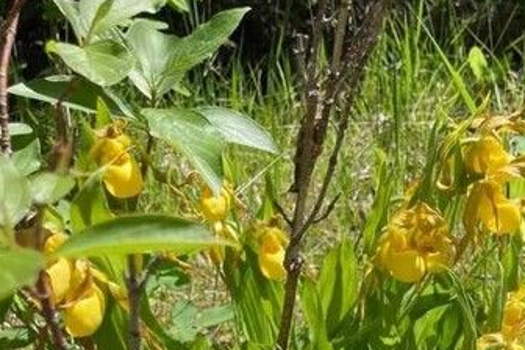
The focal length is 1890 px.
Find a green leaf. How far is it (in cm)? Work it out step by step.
Pixel: (139, 238)
Edges: (58, 249), (211, 233)
Size in the image = √((211 − 58)² + (249 − 233)²) = 154 px
Actual size ≈ 6.5 cm
Depth = focal length × actual size / size in the image = 1890 × 6.5 / 154 = 79.8 cm
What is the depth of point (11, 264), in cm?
75.4
